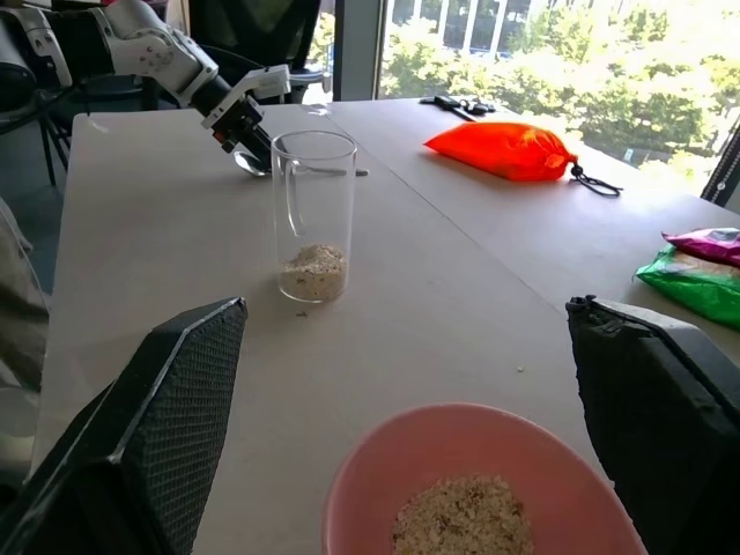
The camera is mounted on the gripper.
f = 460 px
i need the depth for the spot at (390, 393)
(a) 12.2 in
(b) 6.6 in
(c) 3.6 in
(a)
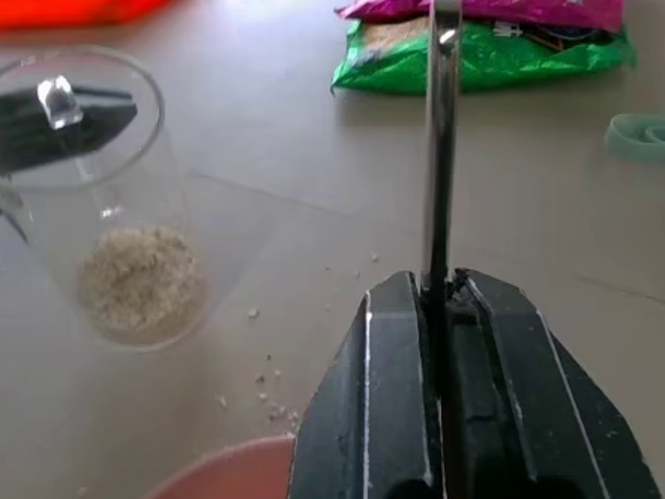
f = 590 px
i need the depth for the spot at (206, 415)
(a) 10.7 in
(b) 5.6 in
(a)
